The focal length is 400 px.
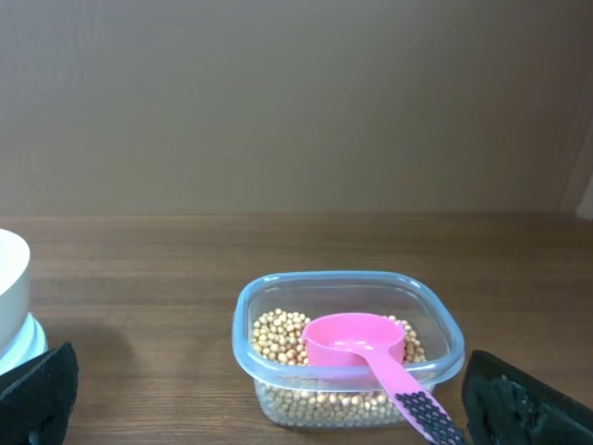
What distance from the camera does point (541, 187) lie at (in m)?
0.675

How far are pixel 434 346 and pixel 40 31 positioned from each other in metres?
0.580

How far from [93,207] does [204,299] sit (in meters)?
0.298

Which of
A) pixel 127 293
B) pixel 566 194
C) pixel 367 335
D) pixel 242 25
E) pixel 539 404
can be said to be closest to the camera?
pixel 539 404

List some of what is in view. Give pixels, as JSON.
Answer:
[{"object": "pink scoop", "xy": [356, 340]}]

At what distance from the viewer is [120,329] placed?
1.231ft

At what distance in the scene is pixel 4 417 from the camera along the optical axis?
66 millimetres

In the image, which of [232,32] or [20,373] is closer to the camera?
[20,373]

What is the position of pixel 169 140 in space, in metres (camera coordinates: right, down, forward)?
(-0.185, -0.119, 0.571)

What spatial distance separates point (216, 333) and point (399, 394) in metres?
0.210

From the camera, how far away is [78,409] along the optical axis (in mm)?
292

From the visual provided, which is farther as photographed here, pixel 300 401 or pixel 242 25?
pixel 242 25

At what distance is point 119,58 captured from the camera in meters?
0.516

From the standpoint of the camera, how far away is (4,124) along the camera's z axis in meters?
0.533

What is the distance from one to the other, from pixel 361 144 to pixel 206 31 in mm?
268

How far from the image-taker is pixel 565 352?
38.2 cm

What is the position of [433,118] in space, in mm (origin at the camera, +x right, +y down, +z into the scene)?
(200, -154, 603)

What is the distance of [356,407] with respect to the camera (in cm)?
27.5
